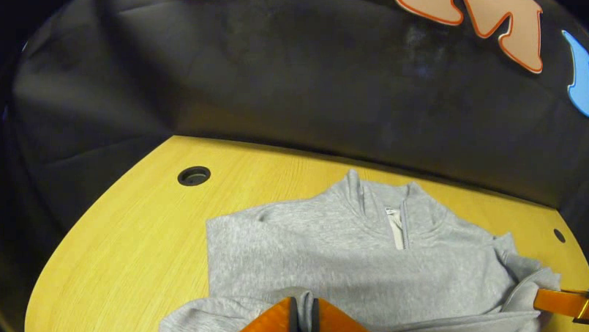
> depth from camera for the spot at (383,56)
About 276 millimetres from the camera.
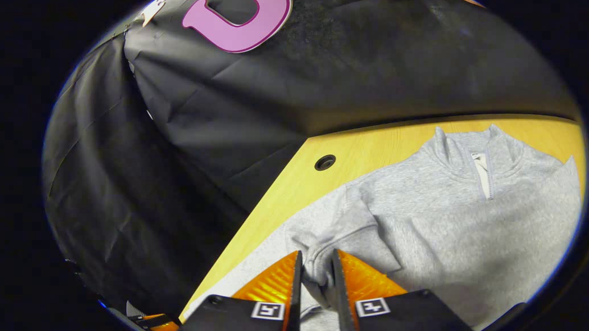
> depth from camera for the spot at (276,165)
About 560 millimetres from the camera.
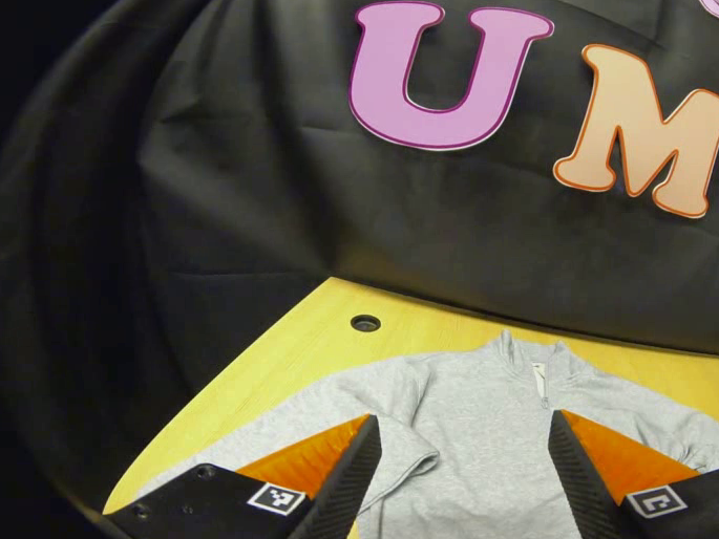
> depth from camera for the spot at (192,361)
About 737 millimetres from the camera.
